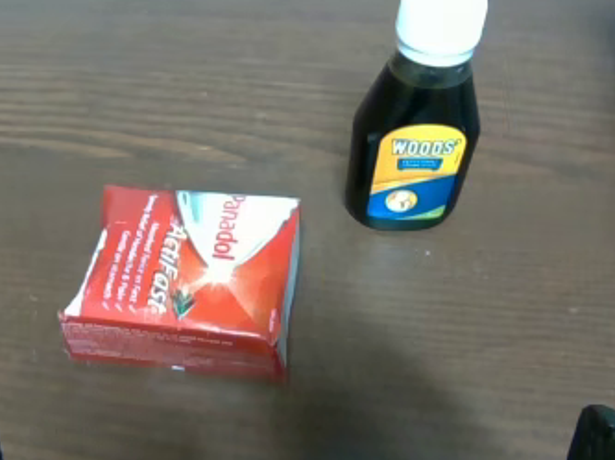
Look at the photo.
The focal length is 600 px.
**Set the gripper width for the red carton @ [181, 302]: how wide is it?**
Roughly 7.8 cm

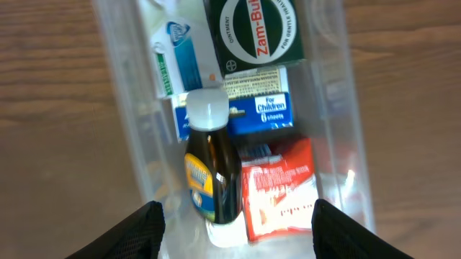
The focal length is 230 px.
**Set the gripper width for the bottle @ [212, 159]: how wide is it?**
Roughly 4.0 cm

